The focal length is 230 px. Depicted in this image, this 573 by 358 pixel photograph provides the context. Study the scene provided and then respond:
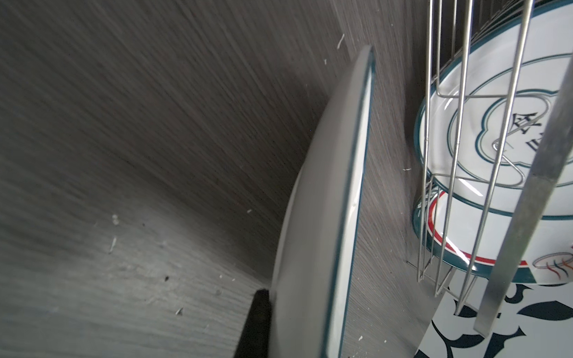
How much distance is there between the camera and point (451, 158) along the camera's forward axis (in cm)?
23.8

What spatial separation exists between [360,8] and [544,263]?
1.272 ft

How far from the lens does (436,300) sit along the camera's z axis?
0.69 metres

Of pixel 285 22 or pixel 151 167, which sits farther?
pixel 285 22

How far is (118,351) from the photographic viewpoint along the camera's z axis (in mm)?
116

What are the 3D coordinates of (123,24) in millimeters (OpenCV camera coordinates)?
(-60, -53, 81)

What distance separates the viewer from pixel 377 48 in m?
0.18

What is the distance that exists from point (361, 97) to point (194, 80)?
72 millimetres

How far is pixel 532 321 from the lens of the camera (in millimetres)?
692

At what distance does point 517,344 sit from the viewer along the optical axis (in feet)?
2.24

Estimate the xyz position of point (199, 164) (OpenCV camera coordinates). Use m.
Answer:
(-0.043, -0.007, 0.113)

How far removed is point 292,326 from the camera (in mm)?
63

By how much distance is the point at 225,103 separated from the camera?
113mm

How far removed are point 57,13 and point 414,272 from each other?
1.717ft

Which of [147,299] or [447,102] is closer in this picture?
[147,299]

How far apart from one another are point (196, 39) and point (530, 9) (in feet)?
0.56

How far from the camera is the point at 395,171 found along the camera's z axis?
265 millimetres

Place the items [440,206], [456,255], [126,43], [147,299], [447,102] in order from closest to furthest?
1. [126,43]
2. [147,299]
3. [447,102]
4. [440,206]
5. [456,255]

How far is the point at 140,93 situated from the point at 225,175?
0.05 metres

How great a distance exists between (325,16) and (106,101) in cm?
12.4

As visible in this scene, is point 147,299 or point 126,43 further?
point 147,299

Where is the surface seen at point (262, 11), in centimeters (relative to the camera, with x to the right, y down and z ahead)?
(-1.2, -7.8, 11.2)

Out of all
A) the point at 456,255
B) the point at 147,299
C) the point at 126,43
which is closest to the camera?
the point at 126,43
